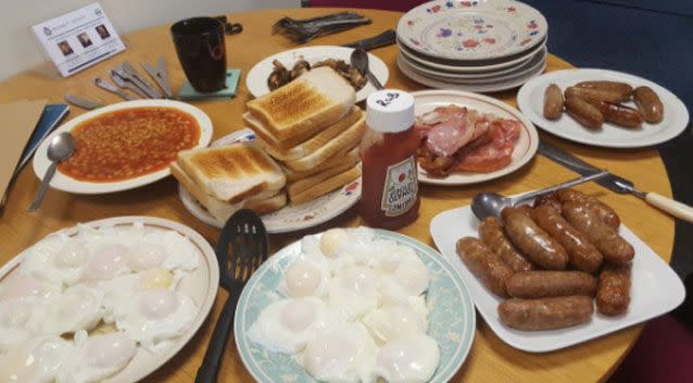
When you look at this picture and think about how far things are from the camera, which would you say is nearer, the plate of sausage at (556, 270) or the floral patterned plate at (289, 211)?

Should be the plate of sausage.

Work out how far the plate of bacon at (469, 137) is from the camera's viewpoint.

Roughly 99.9 centimetres from the viewpoint.

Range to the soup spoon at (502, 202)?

About 91.9 centimetres.

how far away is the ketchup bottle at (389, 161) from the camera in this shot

Close to 85.4 centimetres.

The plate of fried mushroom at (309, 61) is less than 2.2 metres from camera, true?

yes

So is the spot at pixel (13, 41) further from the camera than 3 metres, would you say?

no

